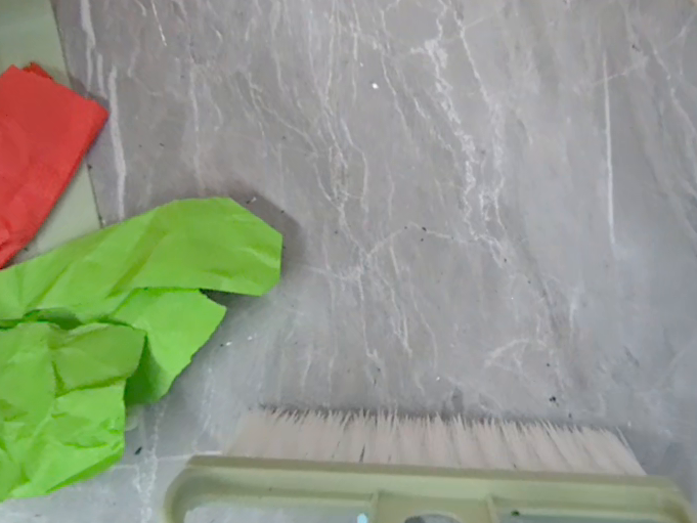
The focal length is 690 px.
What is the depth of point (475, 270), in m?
0.212
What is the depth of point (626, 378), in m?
0.210
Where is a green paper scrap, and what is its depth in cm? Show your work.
Position in the image: (62, 341)
Endpoints: (43, 254), (121, 454)
Apparent size = √((121 - 43)² + (454 - 254)²) = 215 px
True size ≈ 5.5 cm
Depth = focal length × true size / apparent size = 690 × 5.5 / 215 = 17.7 cm
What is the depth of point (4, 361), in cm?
18.1
